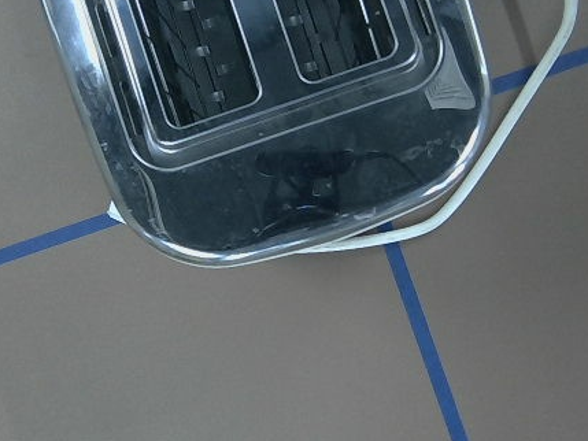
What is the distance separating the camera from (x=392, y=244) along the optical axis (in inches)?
16.65

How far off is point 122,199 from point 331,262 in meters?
0.207

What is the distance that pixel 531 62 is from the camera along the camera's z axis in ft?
1.368

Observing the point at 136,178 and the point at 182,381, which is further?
the point at 182,381

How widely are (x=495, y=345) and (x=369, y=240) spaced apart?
10.5cm

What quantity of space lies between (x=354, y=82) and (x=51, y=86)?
271mm

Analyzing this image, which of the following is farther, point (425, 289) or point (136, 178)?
point (425, 289)

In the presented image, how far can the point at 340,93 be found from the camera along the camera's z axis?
0.774 feet

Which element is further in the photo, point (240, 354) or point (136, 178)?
point (240, 354)

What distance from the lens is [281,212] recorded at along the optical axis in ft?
0.784

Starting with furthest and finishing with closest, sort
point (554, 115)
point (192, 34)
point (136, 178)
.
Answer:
point (554, 115)
point (192, 34)
point (136, 178)

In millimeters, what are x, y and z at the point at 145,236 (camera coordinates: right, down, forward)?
(-57, 6, 243)

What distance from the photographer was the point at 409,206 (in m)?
0.240

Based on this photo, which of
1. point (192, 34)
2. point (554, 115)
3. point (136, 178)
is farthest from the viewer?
point (554, 115)

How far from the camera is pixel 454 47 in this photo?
236 millimetres

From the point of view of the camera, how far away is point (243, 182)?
0.238 m

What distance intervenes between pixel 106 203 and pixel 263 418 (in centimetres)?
17.8

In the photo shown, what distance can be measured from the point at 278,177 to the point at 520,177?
0.237 meters

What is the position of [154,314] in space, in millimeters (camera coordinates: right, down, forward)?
(-94, 63, 428)

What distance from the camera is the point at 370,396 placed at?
426mm

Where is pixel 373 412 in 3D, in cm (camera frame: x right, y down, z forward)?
(5.1, 12.5, 42.6)

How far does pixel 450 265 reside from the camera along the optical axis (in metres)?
0.422

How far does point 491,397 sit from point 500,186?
0.136 m
